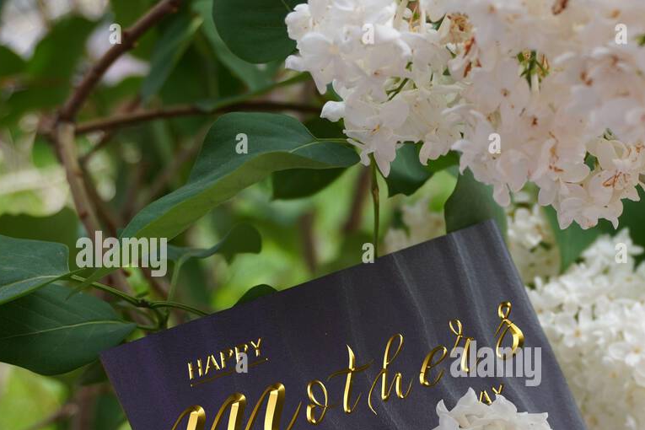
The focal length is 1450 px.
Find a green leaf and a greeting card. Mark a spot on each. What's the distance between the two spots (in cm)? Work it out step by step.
Green leaf: at (236, 167), depth: about 47.8 cm
Greeting card: at (326, 409), depth: about 50.0 cm
Difference across the image: about 8.5 cm
Depth difference = 50.0 - 47.8 = 2.2 cm
Straight-line distance = sqrt(difference across the image^2 + depth difference^2) = sqrt(8.5^2 + 2.2^2) = 8.8 cm
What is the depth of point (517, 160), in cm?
45.4
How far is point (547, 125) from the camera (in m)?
0.447
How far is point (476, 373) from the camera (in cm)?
52.8
